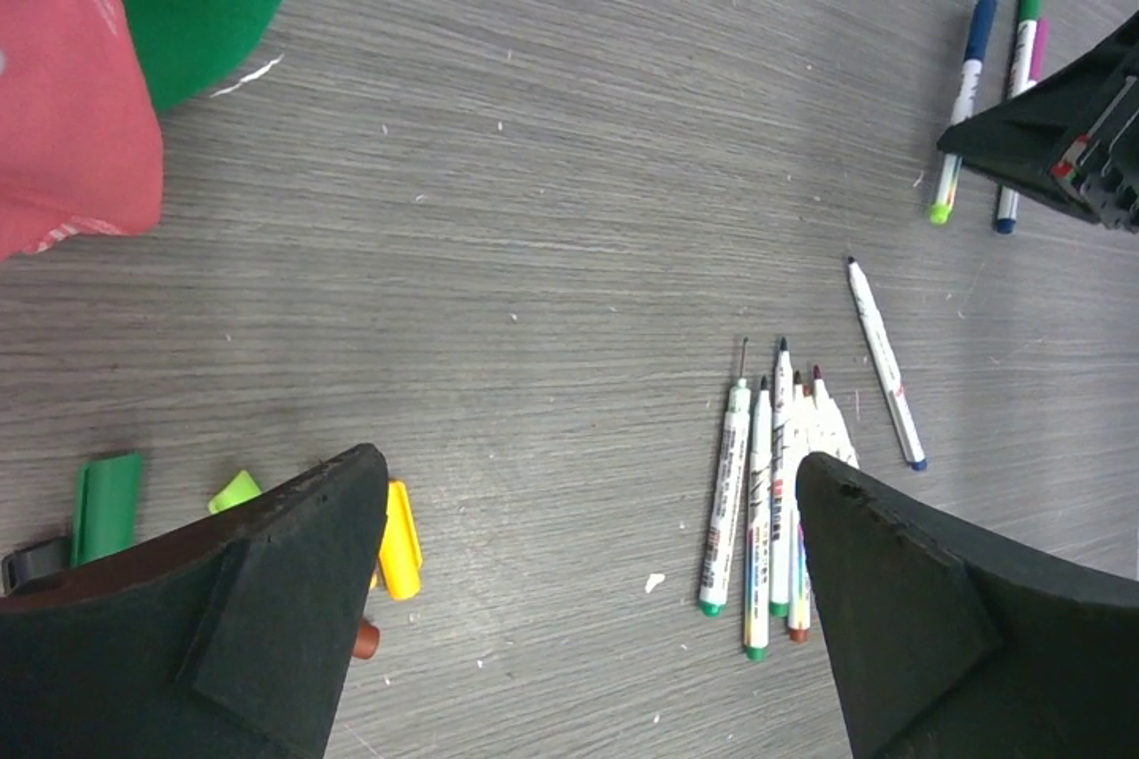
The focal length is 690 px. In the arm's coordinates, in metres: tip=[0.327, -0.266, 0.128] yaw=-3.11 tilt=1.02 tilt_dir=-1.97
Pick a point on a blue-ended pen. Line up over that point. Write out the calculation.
Blue-ended pen: pixel (962, 111)
Spot straight below the gripper: (420, 439)
Gap right in the image ≈ 0.317 m
Gap up in the image ≈ 0.181 m
Image right, in the arm's axes = (cos(yaw), sin(yaw)) = (cos(-3.11), sin(-3.11)) = (-1.000, -0.032)
Image up, in the arm's axes = (-sin(yaw), cos(yaw)) = (0.032, -1.000)
Move = gap right * image right + gap up * image up = 0.317 * (-1.000, -0.032) + 0.181 * (0.032, -1.000) = (-0.311, -0.191) m
Target = tip + move = (0.327, -0.266) + (-0.311, -0.191) = (0.016, -0.457) m
Distance to move = sqrt((-0.311)^2 + (-0.191)^2) = 0.365 m
Lined up already (within 0.02 m)? 0.365 >= 0.02, so no
